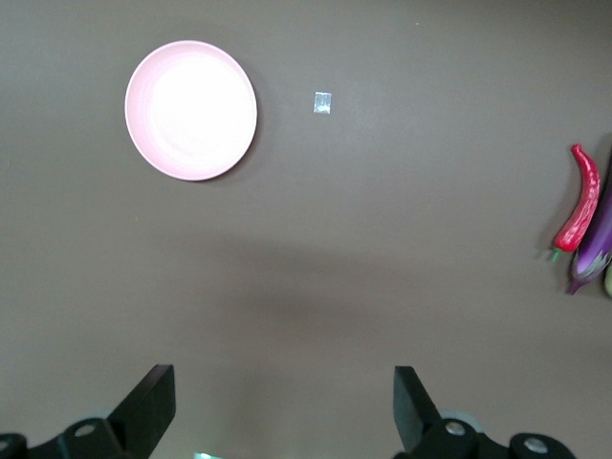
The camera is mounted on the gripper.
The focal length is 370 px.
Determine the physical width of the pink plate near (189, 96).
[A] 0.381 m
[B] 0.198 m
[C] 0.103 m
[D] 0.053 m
B
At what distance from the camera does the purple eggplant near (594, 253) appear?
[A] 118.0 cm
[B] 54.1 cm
B
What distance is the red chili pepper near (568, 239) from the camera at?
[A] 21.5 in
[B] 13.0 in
A
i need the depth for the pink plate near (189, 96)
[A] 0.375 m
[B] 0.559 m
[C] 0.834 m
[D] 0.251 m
B
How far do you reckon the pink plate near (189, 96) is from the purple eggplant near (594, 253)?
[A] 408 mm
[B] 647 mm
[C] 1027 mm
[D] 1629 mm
B
